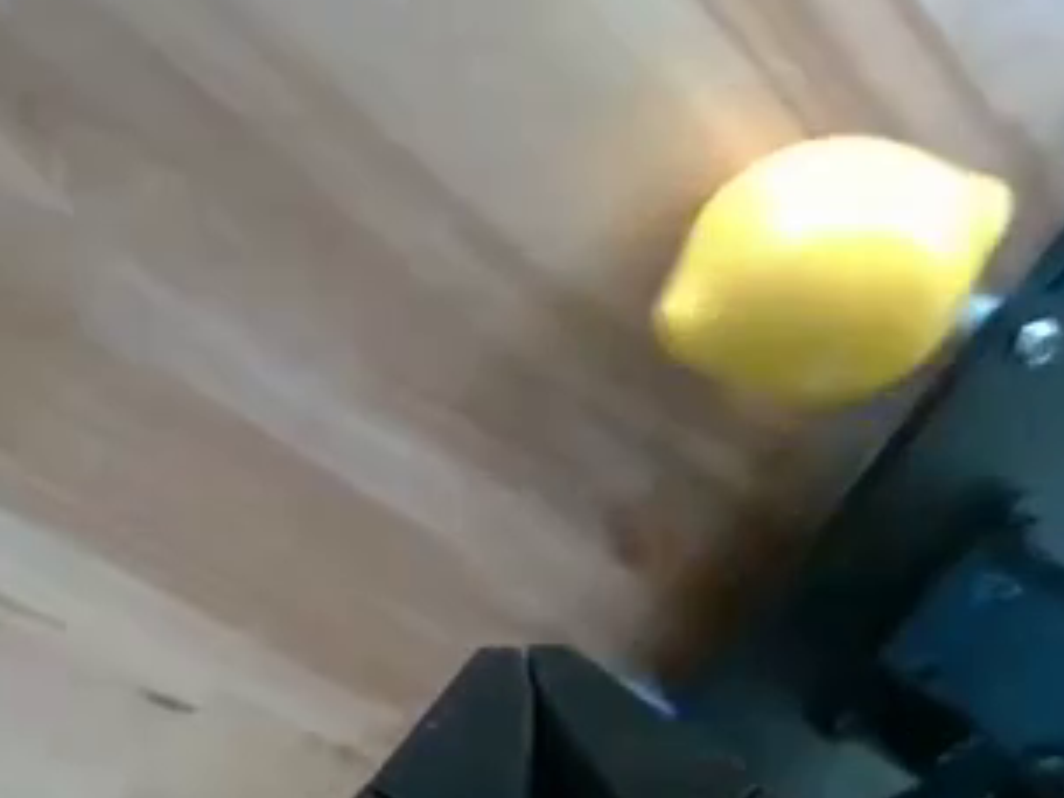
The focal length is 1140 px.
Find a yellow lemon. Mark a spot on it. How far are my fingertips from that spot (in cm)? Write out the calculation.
Where the fingertips would meet: at (541, 683), depth ≈ 10.9 cm
Yellow lemon: at (841, 243), depth ≈ 18.1 cm
Ahead = object depth - fingertip depth = 18.1 - 10.9 = 7.2 cm
Right of the fingertips ≈ 5.5 cm
Down from the fingertips ≈ -5.8 cm
Straight-line distance = sqrt(ahead^2 + right^2 + down^2) = sqrt(7.2^2 + 5.5^2 + (-5.8)^2) = 10.8 cm
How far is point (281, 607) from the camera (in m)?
0.200
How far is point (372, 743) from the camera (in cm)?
22.0
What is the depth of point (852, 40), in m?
0.204
